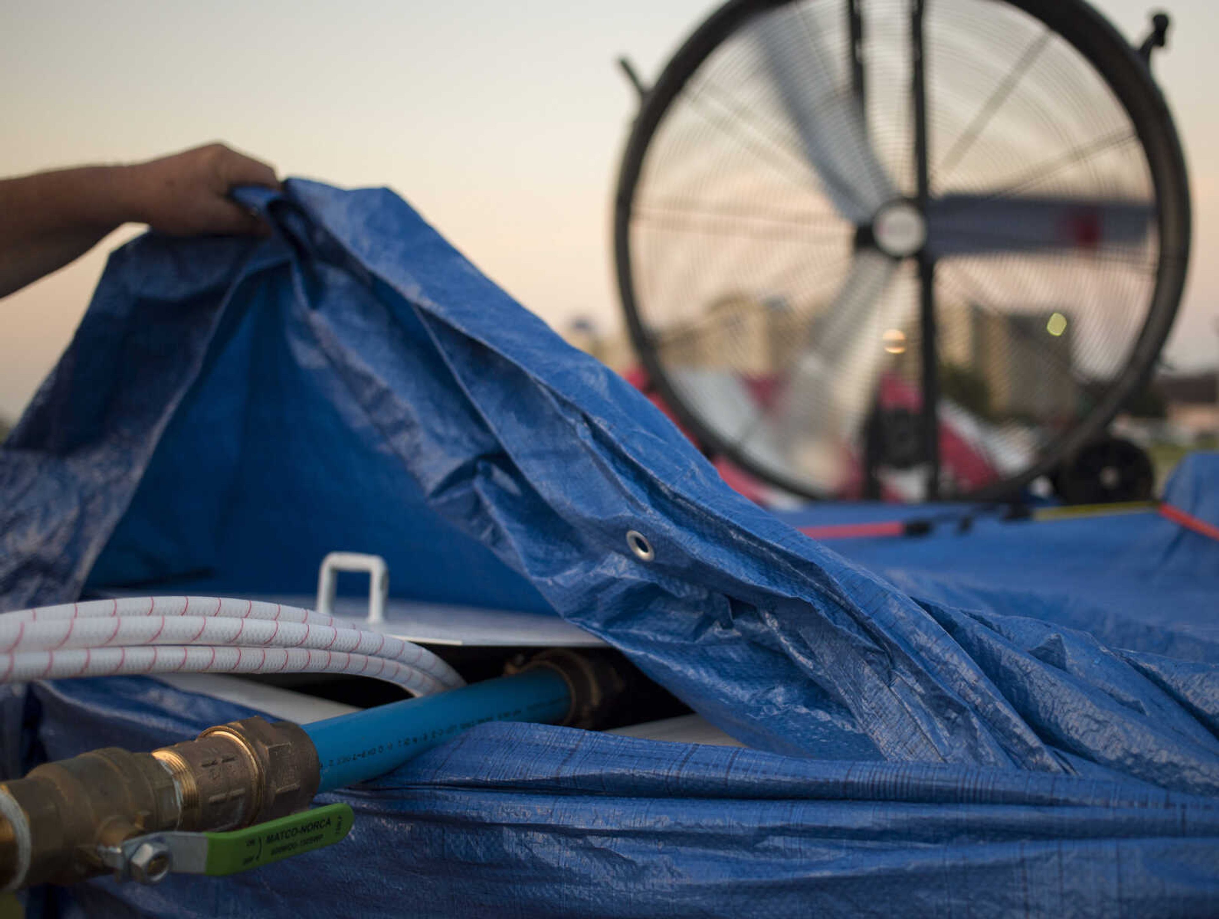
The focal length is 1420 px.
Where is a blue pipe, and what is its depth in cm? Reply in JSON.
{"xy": [429, 723], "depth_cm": 109.9}
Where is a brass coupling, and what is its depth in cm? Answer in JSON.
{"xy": [242, 774], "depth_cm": 95.5}
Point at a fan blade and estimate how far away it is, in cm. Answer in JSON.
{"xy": [838, 373], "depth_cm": 248.2}
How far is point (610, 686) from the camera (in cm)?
121.6
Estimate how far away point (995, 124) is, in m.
2.26
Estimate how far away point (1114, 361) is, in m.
2.27
